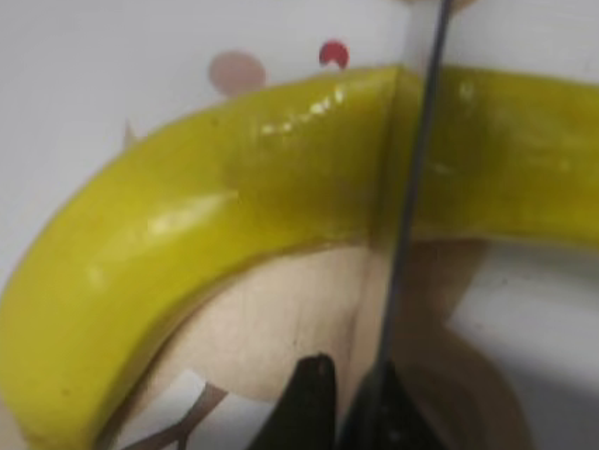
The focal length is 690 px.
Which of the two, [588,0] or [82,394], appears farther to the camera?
[588,0]

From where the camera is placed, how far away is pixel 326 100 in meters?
0.11

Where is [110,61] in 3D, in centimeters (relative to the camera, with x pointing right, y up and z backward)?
(-4.0, 3.4, -14.8)

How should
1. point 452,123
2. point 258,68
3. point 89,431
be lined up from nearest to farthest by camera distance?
1. point 452,123
2. point 89,431
3. point 258,68

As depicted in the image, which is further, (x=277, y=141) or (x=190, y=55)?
(x=190, y=55)

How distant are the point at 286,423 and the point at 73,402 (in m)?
0.04

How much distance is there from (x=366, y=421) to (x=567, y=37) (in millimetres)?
91

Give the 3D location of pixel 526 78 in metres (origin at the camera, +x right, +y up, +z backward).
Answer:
(0.035, 0.023, -0.107)

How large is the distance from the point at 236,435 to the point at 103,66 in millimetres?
81

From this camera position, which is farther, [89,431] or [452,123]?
[89,431]

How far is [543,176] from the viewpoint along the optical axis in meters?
0.11

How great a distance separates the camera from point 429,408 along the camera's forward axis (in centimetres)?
13.7

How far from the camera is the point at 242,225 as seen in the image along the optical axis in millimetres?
113

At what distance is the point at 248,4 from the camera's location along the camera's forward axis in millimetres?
146

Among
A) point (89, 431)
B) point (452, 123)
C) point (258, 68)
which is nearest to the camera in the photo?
point (452, 123)

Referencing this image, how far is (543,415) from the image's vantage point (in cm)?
13.6

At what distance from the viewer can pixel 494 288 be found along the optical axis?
0.14 meters

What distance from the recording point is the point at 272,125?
11.0cm

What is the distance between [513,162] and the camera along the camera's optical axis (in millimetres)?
105

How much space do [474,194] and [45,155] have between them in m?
0.09

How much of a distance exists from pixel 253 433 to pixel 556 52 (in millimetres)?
99

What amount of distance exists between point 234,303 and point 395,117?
54 mm

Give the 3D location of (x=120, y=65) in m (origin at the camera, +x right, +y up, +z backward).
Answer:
(-0.037, 0.033, -0.147)
